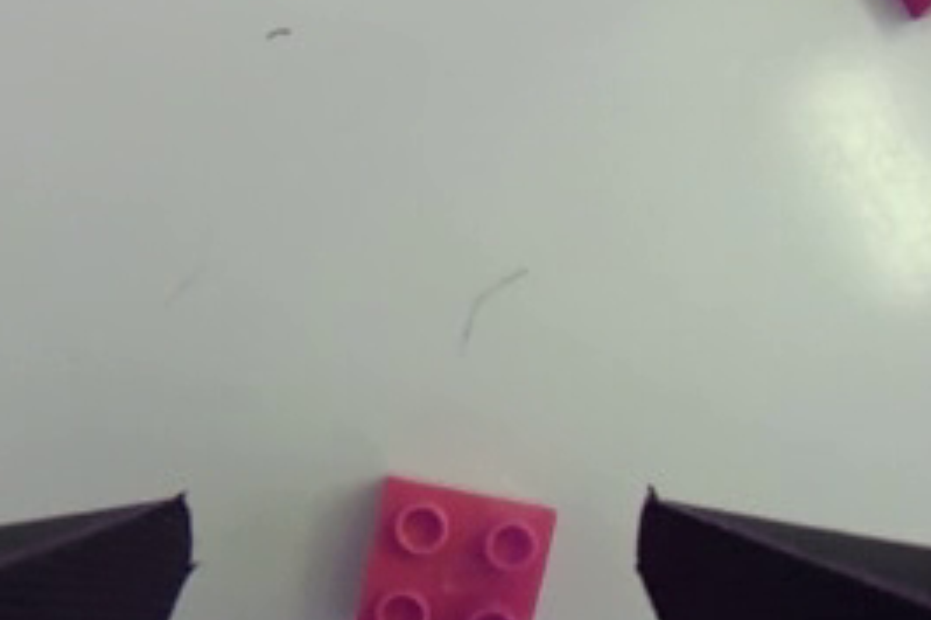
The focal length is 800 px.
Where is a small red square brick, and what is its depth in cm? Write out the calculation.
Position in the image: (456, 576)
Edge pixels: (364, 556), (536, 592)
Size in pixels = √((536 - 364)² + (592 - 556)²) = 176 px
Real size ≈ 3.2 cm
Depth = focal length × real size / size in pixels = 800 × 3.2 / 176 = 14.5 cm
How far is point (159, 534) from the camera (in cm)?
10.4
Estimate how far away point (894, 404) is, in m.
0.158
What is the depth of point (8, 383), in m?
0.163
